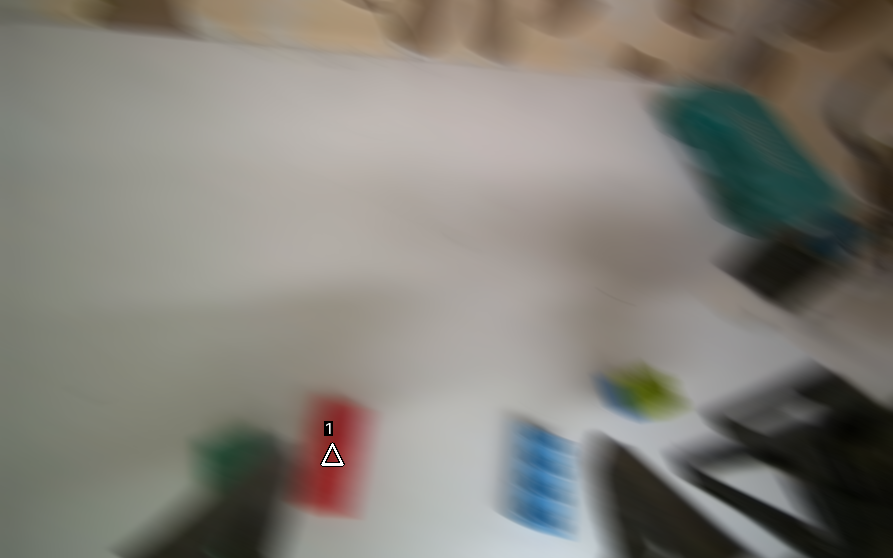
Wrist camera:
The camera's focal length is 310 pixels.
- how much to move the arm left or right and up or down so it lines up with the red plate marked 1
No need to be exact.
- Left: 0.08 meters and down: 0.11 meters.
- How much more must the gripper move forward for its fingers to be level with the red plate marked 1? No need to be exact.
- About 0.08 meters.
